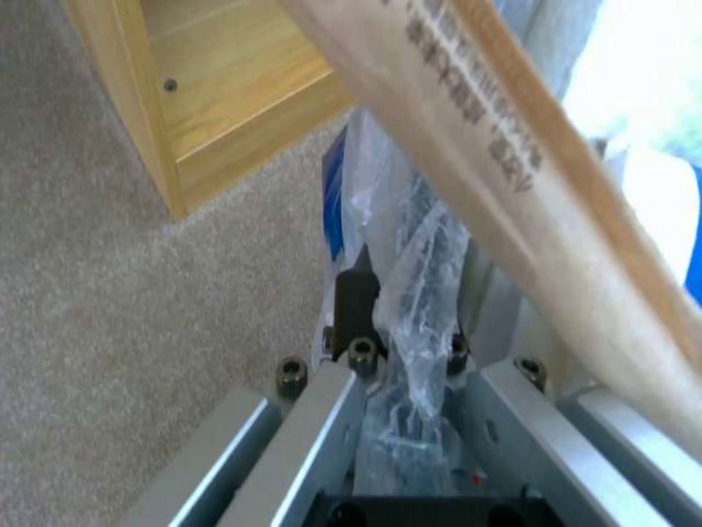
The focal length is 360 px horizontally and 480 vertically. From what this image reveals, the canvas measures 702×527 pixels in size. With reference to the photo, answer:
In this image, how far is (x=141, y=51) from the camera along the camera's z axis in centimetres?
26.9

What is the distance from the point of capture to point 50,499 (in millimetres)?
332

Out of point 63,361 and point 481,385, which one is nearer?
point 481,385

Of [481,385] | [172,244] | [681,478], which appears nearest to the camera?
[681,478]

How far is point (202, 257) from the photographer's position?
1.435ft

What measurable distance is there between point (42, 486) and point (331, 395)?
1.321 ft

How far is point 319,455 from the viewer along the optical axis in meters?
0.074

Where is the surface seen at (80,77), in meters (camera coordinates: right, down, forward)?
(-0.356, -0.186, 0.464)

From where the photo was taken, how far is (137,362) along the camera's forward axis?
38.5 centimetres

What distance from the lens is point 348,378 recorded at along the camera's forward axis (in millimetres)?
90

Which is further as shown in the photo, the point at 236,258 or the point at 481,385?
the point at 236,258

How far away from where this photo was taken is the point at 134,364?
384mm

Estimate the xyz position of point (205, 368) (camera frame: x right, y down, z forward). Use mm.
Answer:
(-163, 87, 402)

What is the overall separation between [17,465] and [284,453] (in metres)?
0.414

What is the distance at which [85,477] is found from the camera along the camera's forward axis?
1.129 feet

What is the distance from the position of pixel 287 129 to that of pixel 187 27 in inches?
5.78

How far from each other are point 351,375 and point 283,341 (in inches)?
13.91

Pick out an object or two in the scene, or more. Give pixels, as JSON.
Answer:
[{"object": "bag", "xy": [425, 278]}, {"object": "stick", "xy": [512, 176]}]
